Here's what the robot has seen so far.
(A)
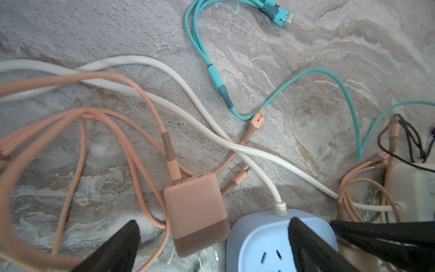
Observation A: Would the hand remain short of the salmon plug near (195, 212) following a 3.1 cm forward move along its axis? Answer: nope
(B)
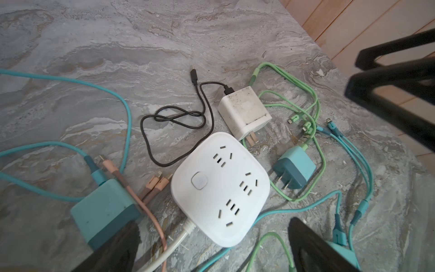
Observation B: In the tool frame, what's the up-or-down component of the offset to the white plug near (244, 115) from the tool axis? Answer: 2.3 cm up
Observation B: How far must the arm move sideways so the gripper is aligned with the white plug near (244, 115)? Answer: 4.4 cm right
